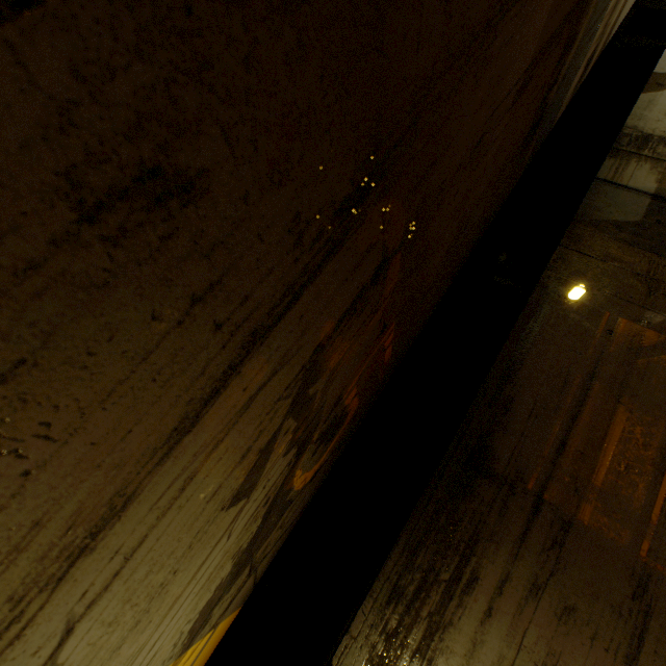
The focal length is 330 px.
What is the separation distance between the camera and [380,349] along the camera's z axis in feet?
4.75

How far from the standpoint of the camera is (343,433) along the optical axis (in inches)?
67.8

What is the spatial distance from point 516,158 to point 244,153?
2259 mm

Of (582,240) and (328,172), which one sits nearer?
(328,172)

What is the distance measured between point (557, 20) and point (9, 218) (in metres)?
1.77

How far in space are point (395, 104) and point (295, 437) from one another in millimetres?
880

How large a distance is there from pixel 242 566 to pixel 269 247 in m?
1.35

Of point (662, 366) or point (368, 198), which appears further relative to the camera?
point (662, 366)

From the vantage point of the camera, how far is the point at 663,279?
2447 mm

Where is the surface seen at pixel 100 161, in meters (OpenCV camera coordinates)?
(-0.18, -0.13, 0.25)

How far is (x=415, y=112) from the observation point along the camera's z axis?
642 millimetres

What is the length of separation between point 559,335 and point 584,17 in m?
1.76

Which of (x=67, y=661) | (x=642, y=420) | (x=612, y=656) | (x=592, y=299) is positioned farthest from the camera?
(x=592, y=299)

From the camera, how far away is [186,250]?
358 mm

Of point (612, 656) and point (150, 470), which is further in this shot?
point (612, 656)

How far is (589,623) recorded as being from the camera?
5.57 feet

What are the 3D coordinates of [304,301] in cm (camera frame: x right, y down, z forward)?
(-6, -6, 64)

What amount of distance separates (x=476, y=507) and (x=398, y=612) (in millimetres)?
713

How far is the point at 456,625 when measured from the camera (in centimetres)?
176

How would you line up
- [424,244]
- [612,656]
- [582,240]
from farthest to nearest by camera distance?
[582,240], [612,656], [424,244]

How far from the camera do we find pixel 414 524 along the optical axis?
77.8 inches

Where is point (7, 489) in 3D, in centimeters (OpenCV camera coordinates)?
(-31, 15, 32)

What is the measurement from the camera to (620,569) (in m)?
1.78
